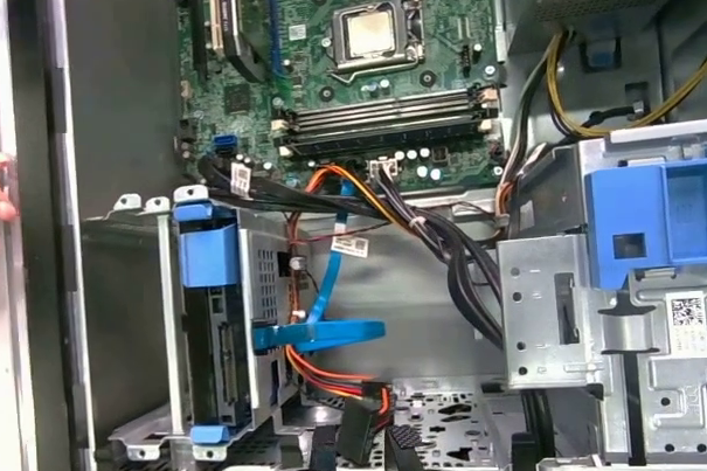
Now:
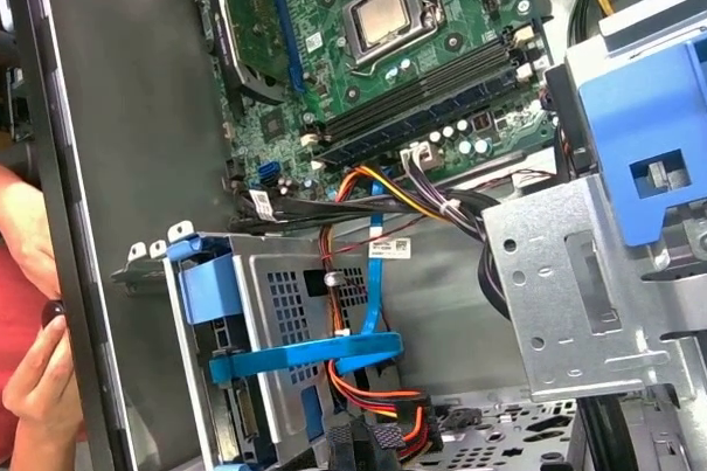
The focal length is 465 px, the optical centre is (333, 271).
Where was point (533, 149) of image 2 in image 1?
[472, 186]
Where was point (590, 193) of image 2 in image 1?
[577, 246]
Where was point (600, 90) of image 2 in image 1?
[605, 180]
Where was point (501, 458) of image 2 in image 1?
[431, 433]
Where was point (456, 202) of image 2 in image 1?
[422, 220]
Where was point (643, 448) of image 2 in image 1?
hidden
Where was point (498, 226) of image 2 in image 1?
[509, 256]
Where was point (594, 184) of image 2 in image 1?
[580, 240]
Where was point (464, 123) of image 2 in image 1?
[427, 151]
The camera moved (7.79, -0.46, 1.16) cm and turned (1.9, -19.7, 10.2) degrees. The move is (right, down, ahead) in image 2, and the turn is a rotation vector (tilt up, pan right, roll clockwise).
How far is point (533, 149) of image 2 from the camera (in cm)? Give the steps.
Same point in image 1: (472, 186)
Lens distortion: small
Corrected for the turn = (472, 186) rotated by (-1.9, 19.7, -10.2) degrees = (651, 145)
Parallax in x = 651 − 533 = 118 px
Pixels from centre = 651 − 333 = 318 px
Depth = (focal length × move right − pixels from centre × move ahead) ÷ parallax = (465 × 7.79 − 318 × 1.16) ÷ 118 = (3622.35 − 368.88) ÷ 118 = 3253.47 ÷ 118 = 27.6 cm
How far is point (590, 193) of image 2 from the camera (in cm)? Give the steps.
Same point in image 1: (577, 246)
Lens distortion: small
Corrected for the turn = (577, 246) rotated by (-1.9, 19.7, -10.2) degrees = (825, 184)
Parallax in x = 825 − 590 = 235 px
Pixels from centre = 825 − 333 = 492 px
Depth = (focal length × move right − pixels from centre × move ahead) ÷ parallax = (465 × 7.79 − 492 × 1.16) ÷ 235 = (3622.35 − 570.72) ÷ 235 = 3051.63 ÷ 235 = 13.0 cm
